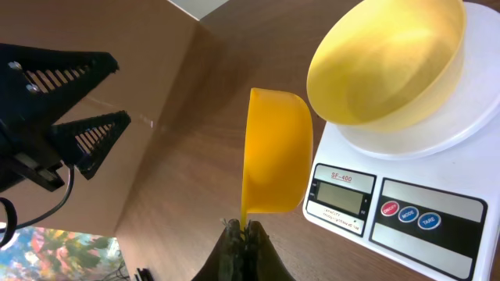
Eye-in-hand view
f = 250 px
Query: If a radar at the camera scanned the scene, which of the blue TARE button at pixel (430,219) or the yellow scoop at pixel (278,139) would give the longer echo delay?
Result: the blue TARE button
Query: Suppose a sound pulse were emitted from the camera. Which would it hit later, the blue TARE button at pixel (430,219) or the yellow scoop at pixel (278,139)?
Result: the blue TARE button
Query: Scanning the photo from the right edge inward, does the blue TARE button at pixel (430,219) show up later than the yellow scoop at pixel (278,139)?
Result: no
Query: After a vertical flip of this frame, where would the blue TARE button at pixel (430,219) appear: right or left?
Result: right
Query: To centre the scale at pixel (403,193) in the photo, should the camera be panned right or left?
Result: right
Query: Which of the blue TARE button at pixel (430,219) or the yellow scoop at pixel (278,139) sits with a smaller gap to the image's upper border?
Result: the yellow scoop
